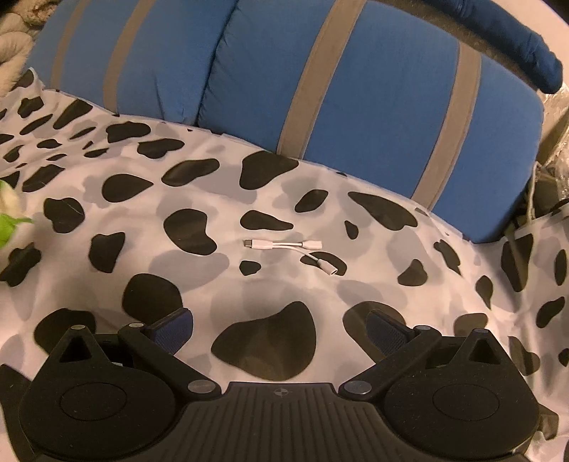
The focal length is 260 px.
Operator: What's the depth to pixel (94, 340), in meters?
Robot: 0.068 m.
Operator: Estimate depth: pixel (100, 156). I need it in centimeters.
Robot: 30.2 cm.
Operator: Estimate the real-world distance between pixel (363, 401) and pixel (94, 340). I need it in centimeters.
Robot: 8.3 cm.
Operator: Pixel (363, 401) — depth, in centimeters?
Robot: 5.3 cm.
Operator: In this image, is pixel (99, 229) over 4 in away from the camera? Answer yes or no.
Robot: Yes.
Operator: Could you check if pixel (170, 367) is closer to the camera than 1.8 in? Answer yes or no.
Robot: No.
